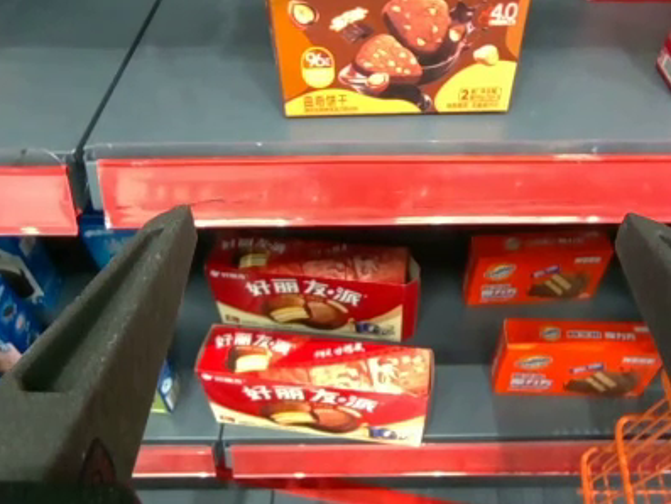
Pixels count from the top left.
- farther item, pixel (218,142) vs pixel (485,290): Pixel (485,290)
- d_depth(pixel (450,359), the brown-and-orange cookie box at (399,24)): 37.0 cm
- closer: pixel (137,362) or pixel (301,340): Pixel (137,362)
